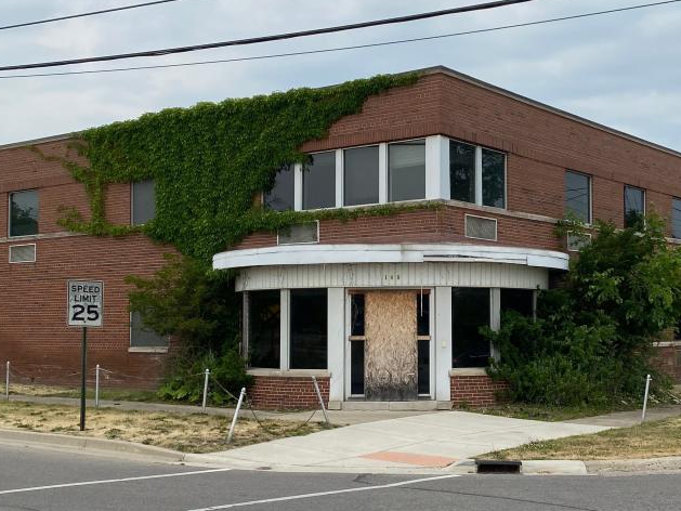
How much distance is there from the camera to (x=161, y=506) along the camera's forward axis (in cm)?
1072

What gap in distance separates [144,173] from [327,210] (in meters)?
7.22

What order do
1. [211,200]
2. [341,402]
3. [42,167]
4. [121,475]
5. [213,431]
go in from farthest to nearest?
[42,167] → [211,200] → [341,402] → [213,431] → [121,475]

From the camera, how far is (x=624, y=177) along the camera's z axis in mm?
27408

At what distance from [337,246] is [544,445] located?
7.20 m

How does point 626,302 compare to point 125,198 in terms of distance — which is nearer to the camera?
point 626,302

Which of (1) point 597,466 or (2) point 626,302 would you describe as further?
(2) point 626,302

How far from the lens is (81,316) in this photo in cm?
1780

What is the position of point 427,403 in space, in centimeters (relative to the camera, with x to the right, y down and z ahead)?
(185, 315, 2099)

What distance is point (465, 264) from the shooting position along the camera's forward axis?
21.1 m

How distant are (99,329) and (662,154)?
57.2 feet

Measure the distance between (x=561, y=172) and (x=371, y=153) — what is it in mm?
5359

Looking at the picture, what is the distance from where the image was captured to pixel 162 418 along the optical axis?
20.1 meters

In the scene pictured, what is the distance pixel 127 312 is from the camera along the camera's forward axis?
93.0 ft

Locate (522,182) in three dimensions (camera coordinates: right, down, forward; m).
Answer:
(4.33, -1.74, 23.39)

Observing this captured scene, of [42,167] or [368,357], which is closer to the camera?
[368,357]

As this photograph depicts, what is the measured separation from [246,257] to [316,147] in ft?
10.1

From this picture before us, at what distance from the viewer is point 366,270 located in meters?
21.3

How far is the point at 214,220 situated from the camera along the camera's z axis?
2540 cm

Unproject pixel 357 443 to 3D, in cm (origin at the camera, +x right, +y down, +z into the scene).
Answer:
(29, 311, 1637)

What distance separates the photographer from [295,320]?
73.9ft

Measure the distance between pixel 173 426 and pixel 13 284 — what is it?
14.8 meters

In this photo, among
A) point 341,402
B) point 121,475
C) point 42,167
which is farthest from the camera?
point 42,167
